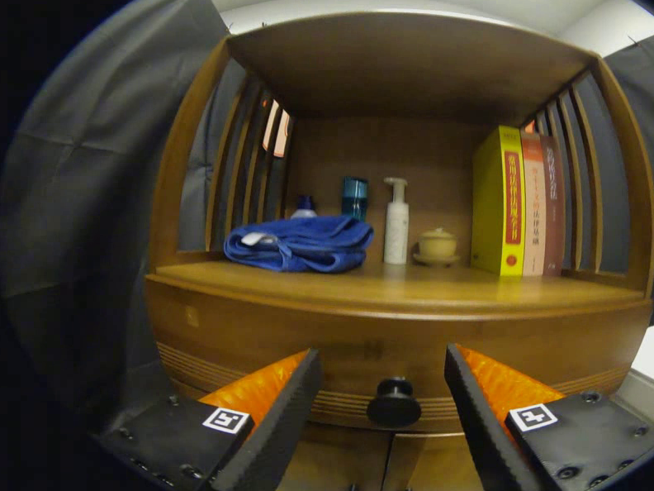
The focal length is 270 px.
In terms of distance to the camera, between the wooden drawer near (394, 347) and the spot at pixel (224, 420) the larger belongs to the wooden drawer near (394, 347).
Along the camera's viewing axis, the spot at pixel (542, 102) is thirty-six centimetres out.
From where the picture was taken, the spot at pixel (386, 108) is about fifty-eight centimetres away.
The 3D distance between the spot at pixel (224, 420) and the wooden drawer near (394, 347) comes to eighteen centimetres.
